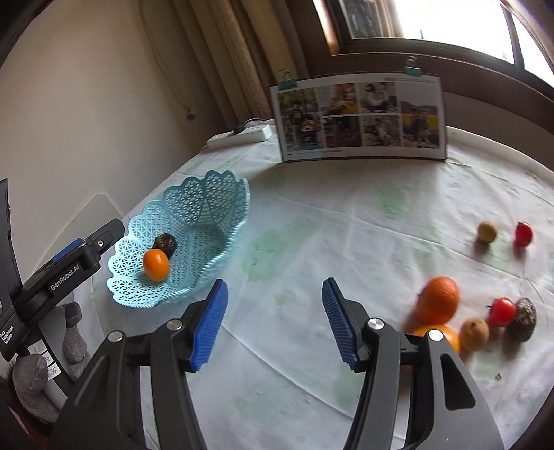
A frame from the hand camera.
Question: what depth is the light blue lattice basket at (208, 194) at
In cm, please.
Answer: 30.3 cm

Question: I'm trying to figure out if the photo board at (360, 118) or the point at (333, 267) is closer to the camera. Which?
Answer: the point at (333, 267)

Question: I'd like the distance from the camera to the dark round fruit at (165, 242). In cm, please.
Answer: 26.1 cm

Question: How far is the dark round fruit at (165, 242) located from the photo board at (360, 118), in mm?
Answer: 342 mm

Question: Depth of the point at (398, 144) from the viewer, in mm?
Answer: 277 mm

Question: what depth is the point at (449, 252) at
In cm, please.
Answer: 15.9 cm

